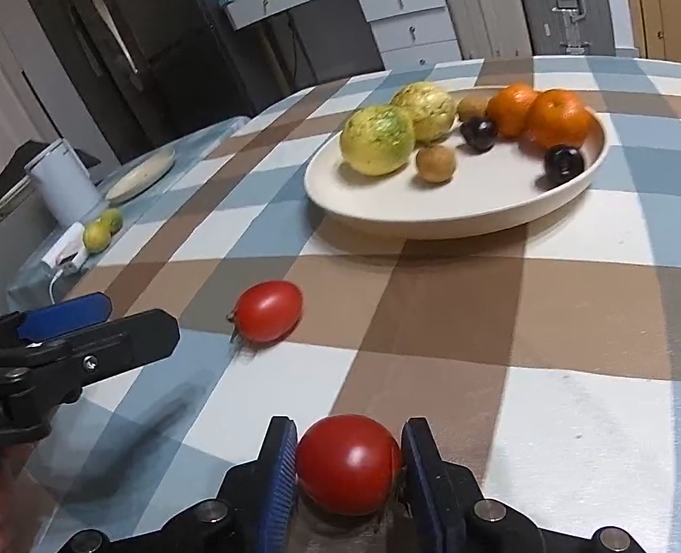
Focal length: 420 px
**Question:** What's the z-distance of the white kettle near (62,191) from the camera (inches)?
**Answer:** Roughly 37.0 inches from the viewpoint.

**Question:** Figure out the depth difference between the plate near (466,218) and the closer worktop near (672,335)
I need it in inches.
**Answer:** The plate near (466,218) sits 2.1 inches further back.

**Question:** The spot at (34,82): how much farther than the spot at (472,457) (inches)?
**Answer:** I'd say 88.0 inches.

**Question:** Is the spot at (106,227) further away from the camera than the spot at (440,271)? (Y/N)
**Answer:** Y

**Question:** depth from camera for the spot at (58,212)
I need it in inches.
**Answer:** Around 38.0 inches.

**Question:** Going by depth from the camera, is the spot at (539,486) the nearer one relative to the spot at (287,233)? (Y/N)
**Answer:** Y

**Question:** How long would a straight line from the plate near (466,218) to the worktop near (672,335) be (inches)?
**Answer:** About 4.1 inches, straight-line.

